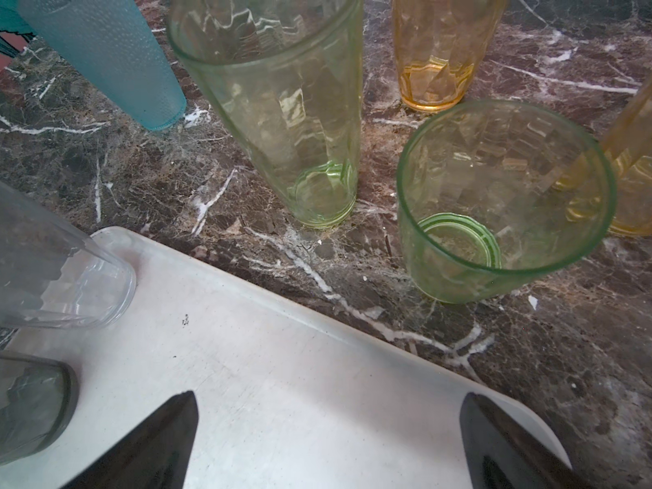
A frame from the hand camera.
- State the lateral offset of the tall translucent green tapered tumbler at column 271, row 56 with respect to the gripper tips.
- Left 0.8 in
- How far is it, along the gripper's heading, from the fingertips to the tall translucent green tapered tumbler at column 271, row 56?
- Approx. 2.1 in
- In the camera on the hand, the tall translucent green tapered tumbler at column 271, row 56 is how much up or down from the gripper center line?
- Up 4.0 in
